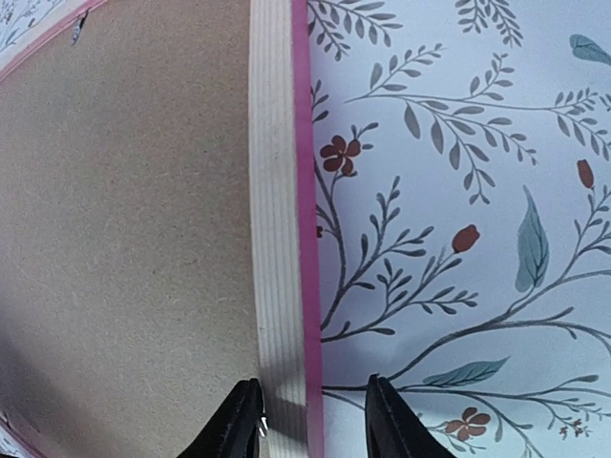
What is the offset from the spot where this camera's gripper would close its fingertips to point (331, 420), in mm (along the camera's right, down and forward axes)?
(8, 20, 13)

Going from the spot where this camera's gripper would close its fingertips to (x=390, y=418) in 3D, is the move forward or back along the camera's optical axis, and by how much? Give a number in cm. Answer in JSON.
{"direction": "back", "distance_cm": 2.4}

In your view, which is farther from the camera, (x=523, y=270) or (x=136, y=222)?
(x=136, y=222)

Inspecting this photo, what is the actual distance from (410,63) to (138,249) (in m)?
0.125

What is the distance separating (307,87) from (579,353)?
0.135m

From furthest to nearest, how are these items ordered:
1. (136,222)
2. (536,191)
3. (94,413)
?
(94,413)
(136,222)
(536,191)

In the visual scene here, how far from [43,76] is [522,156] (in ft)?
0.827

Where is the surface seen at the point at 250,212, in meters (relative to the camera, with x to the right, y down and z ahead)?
(-0.019, -0.005, 0.108)

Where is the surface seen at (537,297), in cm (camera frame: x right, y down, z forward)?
(7.5, 2.3, 8.6)

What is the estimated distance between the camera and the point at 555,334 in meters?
0.084

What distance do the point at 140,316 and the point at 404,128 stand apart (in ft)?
0.418

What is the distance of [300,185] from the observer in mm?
100

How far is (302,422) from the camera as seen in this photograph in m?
0.100

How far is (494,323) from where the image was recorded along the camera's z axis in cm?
9.1

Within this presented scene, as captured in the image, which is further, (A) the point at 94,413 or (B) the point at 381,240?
(A) the point at 94,413

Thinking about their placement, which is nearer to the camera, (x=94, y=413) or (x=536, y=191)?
(x=536, y=191)

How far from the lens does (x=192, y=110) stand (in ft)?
0.373

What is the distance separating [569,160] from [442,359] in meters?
0.079

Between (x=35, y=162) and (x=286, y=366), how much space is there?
0.597ft

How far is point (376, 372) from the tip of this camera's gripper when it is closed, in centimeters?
2.4

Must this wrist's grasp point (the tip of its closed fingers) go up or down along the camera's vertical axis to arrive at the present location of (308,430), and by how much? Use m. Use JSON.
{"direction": "down", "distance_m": 0.020}

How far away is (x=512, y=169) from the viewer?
0.288ft

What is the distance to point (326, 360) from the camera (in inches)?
4.18

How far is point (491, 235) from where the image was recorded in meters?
0.091

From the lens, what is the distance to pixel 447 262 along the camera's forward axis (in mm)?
95

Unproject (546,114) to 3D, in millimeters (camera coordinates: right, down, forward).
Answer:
(79, -37, 83)

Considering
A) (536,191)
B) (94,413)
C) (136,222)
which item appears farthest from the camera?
(94,413)
